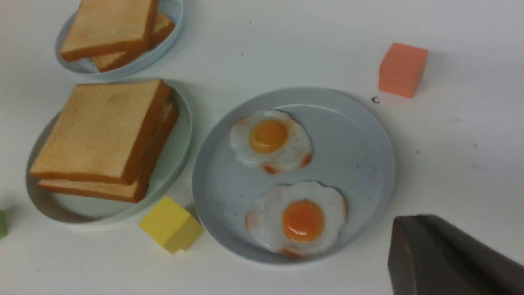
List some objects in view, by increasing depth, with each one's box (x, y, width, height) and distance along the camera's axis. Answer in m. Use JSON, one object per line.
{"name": "yellow block", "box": [139, 196, 64, 57], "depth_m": 0.316}
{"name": "fried egg", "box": [246, 182, 102, 77], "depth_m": 0.319}
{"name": "orange block", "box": [379, 43, 50, 55], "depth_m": 0.350}
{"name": "gray plate", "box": [192, 88, 203, 176], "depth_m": 0.351}
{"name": "bread slice", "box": [38, 104, 140, 99], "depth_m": 0.359}
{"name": "fried egg", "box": [230, 110, 82, 64], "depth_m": 0.368}
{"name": "bread slice", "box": [30, 79, 141, 105], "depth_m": 0.374}
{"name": "green block", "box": [0, 210, 7, 29], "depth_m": 0.386}
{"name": "light green plate", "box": [26, 91, 167, 134], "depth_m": 0.386}
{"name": "bread slice", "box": [59, 0, 100, 61], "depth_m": 0.488}
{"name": "bread slice", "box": [92, 12, 83, 60], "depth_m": 0.491}

